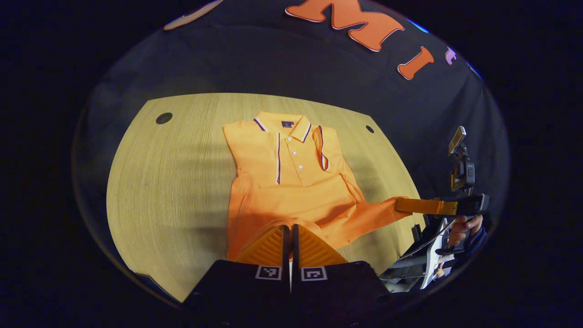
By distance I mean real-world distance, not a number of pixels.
| est. distance the point at (314, 109) to the point at (328, 146) | 9.0 inches. |
| sensor-to-point at (314, 109) distance | 20.9 inches. |
| the point at (287, 125) depth (from camera) | 16.7 inches. |
| camera-to-point at (315, 93) distance | 19.9 inches. |
| camera proximity the point at (328, 146) vs the point at (345, 243) | The point at (345, 243). |
| the point at (398, 225) depth (from camera) | 13.0 inches. |
